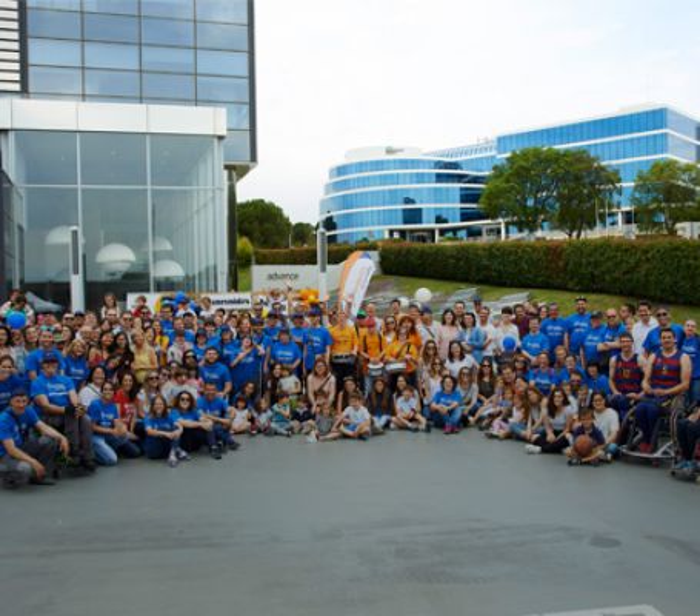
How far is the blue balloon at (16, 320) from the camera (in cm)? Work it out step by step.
Opposite edges: (5, 320), (27, 320)
Real size ~ 31.0 cm
Apparent size = 27 - 5 = 22 px
Focal length ~ 750 px
Distance from the camera = focal length * real size / apparent size = 750 * 31.0 / 22 = 1056.8 cm
